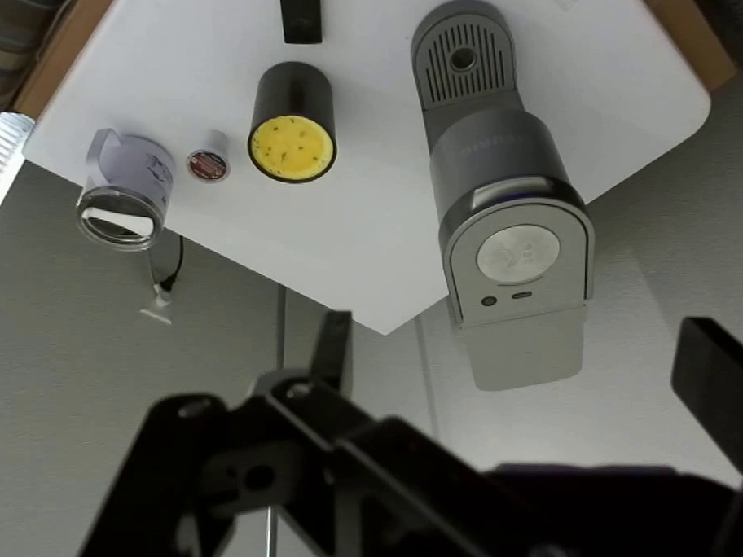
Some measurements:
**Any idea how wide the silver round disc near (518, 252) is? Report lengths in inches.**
roughly 2.4 in

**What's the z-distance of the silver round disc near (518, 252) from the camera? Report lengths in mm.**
It's roughly 442 mm from the lens.

